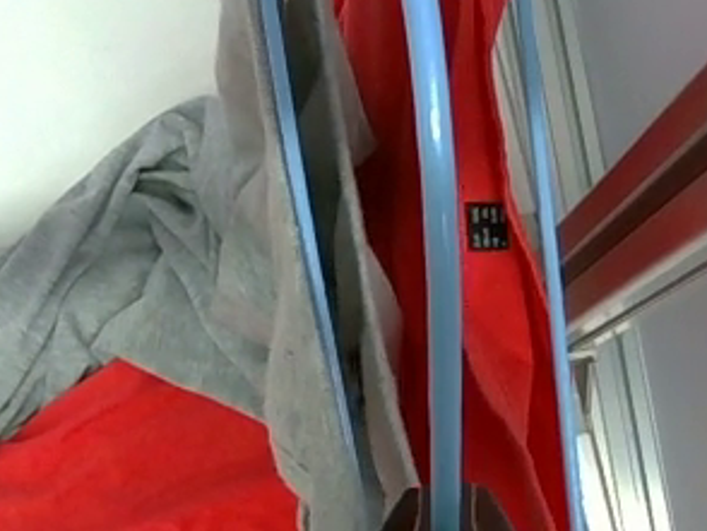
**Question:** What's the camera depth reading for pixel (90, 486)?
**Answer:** 43.9 cm

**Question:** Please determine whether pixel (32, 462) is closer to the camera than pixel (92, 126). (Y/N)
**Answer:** Y

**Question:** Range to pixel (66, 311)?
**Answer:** 46.4 cm

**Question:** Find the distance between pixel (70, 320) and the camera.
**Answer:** 46.2 cm

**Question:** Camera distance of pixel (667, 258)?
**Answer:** 26.8 cm

